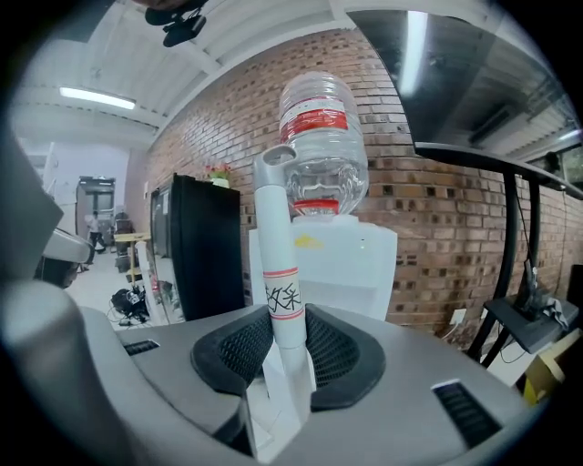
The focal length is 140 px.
| the white tube handle @ 278,272 camera range | 0.09 meters |
| the point at 219,272 camera range | 0.68 meters |
| the point at 222,226 camera range | 0.70 meters |
| the point at 281,115 camera range | 0.34 meters |
| the point at 304,209 camera range | 0.32 meters |
| the point at 283,231 camera range | 0.09 meters |
